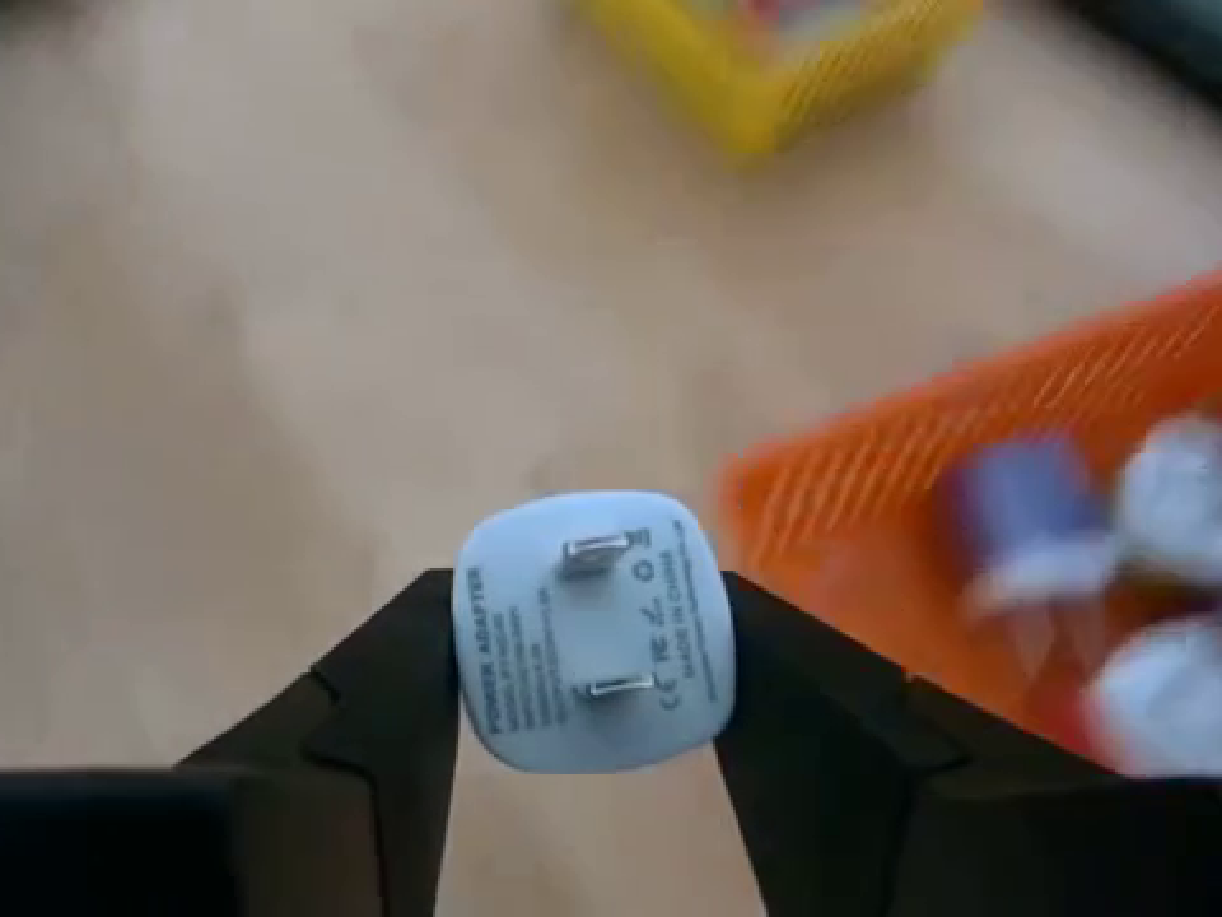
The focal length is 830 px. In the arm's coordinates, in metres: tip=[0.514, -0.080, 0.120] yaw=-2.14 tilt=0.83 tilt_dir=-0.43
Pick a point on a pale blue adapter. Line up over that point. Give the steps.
Pale blue adapter: pixel (589, 632)
Where the gripper would land: (574, 603)
Gap right in the picture ≈ 0.002 m
Gap up in the picture ≈ -0.009 m
Picture right, in the arm's axes = (cos(yaw), sin(yaw)) = (cos(-2.14), sin(-2.14)) = (-0.539, -0.842)
Picture up, in the arm's axes = (-sin(yaw), cos(yaw)) = (0.842, -0.539)
Move = gap right × picture right + gap up × picture up = 0.002 × (-0.539, -0.842) + (-0.009) × (0.842, -0.539) = (-0.009, 0.003) m
Goal = tip + move = (0.514, -0.080) + (-0.009, 0.003) = (0.505, -0.077) m
Length of the move = √((-0.009)² + 0.003²) = 0.009 m
Already lined up (within 0.02 m)? 0.009 < 0.02, so yes
